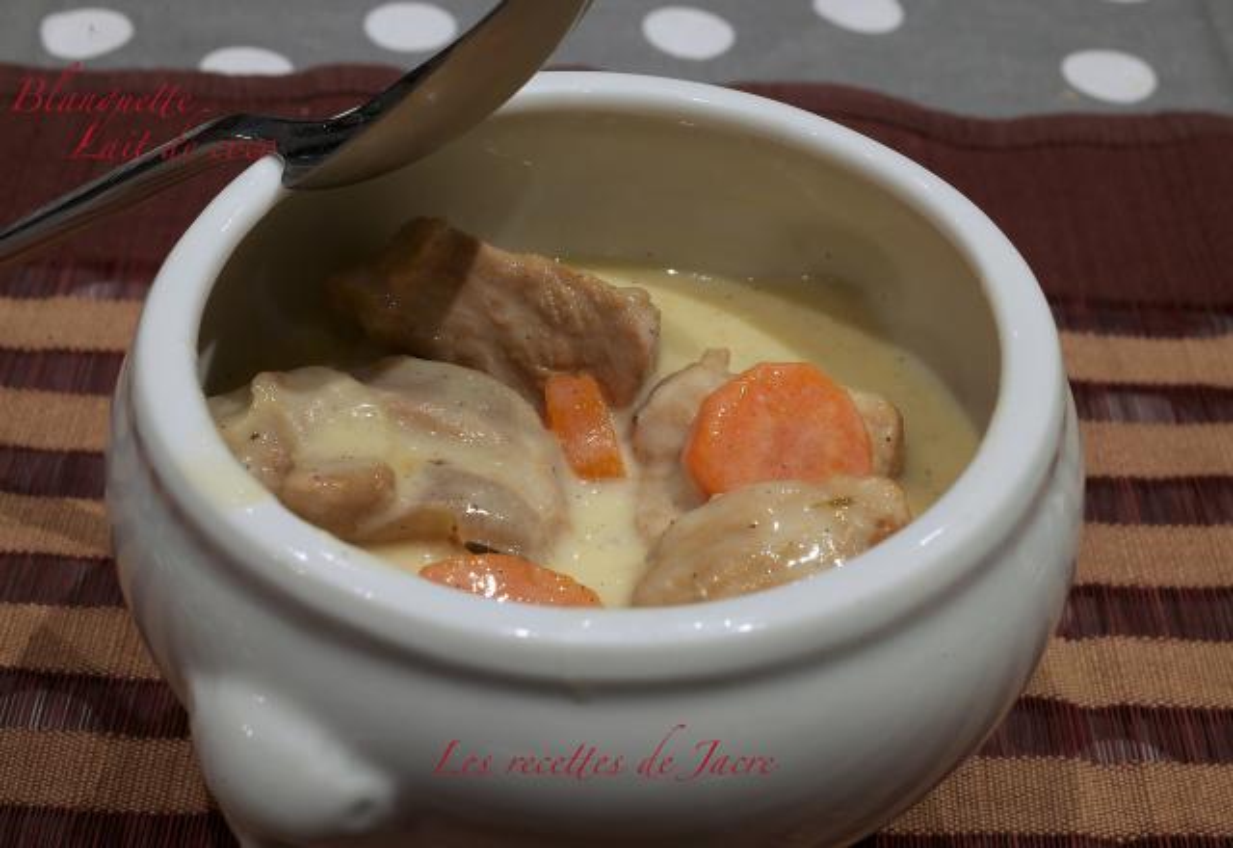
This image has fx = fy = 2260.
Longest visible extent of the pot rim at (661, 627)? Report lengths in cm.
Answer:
Probably 11.4 cm.
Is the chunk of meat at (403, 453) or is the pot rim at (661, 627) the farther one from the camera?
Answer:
That's the chunk of meat.
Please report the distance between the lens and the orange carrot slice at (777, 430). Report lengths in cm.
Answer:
Looks like 34.1 cm.
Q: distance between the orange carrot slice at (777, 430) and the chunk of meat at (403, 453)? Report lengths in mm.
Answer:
It's about 56 mm.
